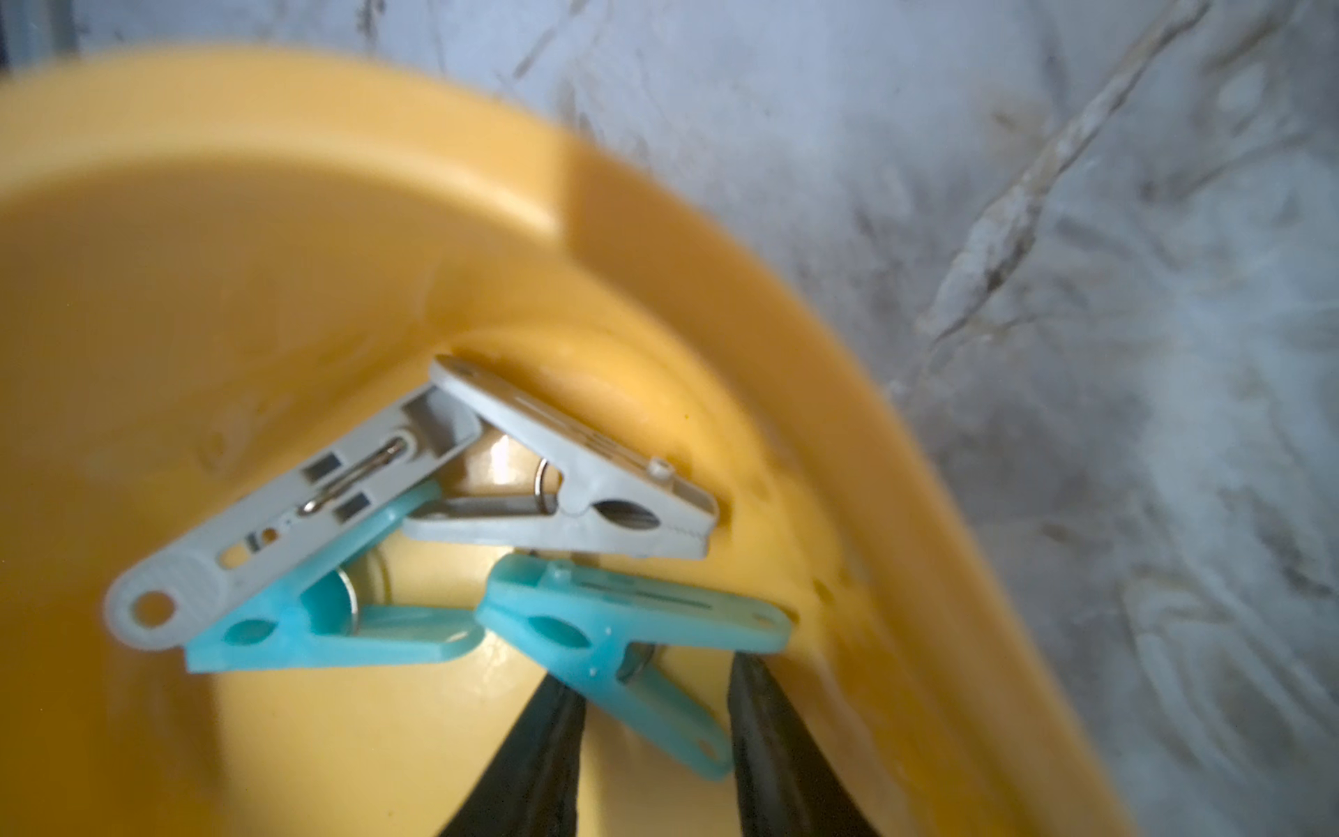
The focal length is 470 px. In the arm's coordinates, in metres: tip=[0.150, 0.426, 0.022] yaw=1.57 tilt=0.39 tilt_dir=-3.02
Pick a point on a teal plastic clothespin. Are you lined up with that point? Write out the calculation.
Teal plastic clothespin: pixel (588, 620)
Where the gripper would land: (663, 684)
Gap right in the image ≈ -0.013 m
Gap up in the image ≈ 0.017 m
Image right, in the arm's axes = (cos(yaw), sin(yaw)) = (cos(1.57), sin(1.57)) = (0.001, 1.000)
Image up, in the arm's axes = (-sin(yaw), cos(yaw)) = (-1.000, 0.001)
Move = gap right × image right + gap up × image up = -0.013 × (0.001, 1.000) + 0.017 × (-1.000, 0.001) = (-0.017, -0.013) m
Target = tip + move = (0.150, 0.426) + (-0.017, -0.013) = (0.133, 0.413) m
Distance to move = √((-0.017)² + (-0.013)²) = 0.021 m
Lined up (within 0.02 m)? 0.021 ≥ 0.02, so no
